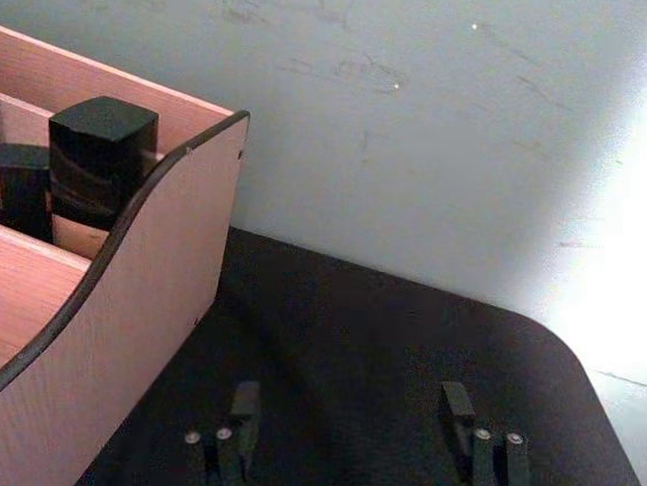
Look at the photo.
Operator: Camera-to-spot at (604, 118) range?
Robot: It's about 12.5 inches away.
Operator: Please report the distance between the lens and the spot at (291, 195).
Robot: 15.0 inches.
Operator: Say the depth of the spot at (436, 453).
Robot: Approximately 10.4 inches.
Operator: Which is nearer to the camera, would you say: the spot at (384, 228) or the spot at (164, 198)?
Robot: The spot at (164, 198) is the nearer one.
Operator: Please give distance of the spot at (384, 228) from the spot at (164, 198).
Robot: Close to 9.3 inches.
Operator: The spot at (549, 256) is how far from the camera?
Robot: It's roughly 14.9 inches from the lens.
